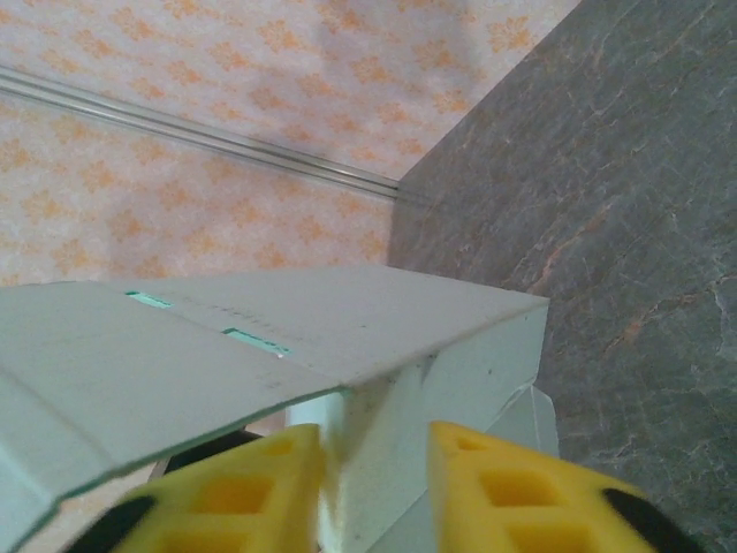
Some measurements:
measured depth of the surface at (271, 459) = 7 cm.
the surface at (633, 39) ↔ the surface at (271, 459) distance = 44 cm.
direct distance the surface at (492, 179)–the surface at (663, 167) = 24 cm.
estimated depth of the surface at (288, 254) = 84 cm.
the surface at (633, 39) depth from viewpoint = 37 cm.
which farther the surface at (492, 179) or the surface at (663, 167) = The surface at (492, 179).
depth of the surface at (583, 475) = 7 cm.
